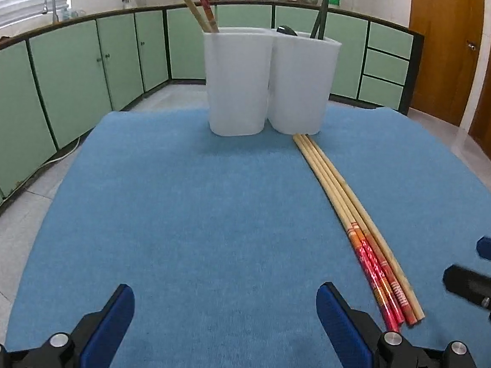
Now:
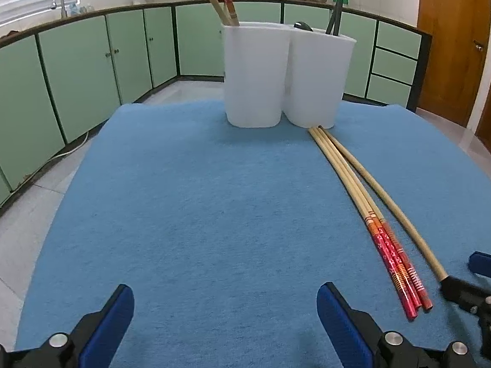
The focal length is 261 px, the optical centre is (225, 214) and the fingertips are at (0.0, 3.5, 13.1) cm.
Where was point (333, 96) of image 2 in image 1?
[317, 102]
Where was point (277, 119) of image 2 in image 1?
[260, 126]
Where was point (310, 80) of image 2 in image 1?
[293, 86]
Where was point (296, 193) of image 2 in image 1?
[277, 205]
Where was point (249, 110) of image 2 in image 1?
[231, 118]
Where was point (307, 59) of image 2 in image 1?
[290, 65]
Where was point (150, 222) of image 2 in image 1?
[131, 237]
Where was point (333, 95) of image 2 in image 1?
[318, 101]
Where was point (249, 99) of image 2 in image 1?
[232, 107]
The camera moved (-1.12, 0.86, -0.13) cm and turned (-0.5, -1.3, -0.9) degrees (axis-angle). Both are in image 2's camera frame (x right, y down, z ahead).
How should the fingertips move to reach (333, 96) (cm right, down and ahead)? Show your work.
Same point in image 1: (317, 102)
Lens distortion: too large to triangulate
Depth by eye ≈ 26.4 cm
Right of the camera ≈ 12.7 cm
Down from the camera ≈ -13.8 cm
Offset = (right, down, depth) − fingertips = (12.7, -13.8, 26.4) − (0.0, 3.5, 13.1) = (12.7, -17.3, 13.3) cm
Between the fingers? no
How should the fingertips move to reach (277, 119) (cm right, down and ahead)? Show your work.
Same point in image 1: (260, 126)
Lens distortion: small
Without the rotation = (260, 126) rotated by (0.5, 1.3, 0.9) degrees = (268, 124)
Disparity in x = 268 − 277 = -9 px, too small to triangulate
Depth by eye ≈ 29.4 cm
Right of the camera ≈ 6.2 cm
Down from the camera ≈ -11.4 cm
Offset = (right, down, depth) − fingertips = (6.2, -11.4, 29.4) − (0.0, 3.5, 13.1) = (6.2, -14.9, 16.3) cm
Between the fingers? no
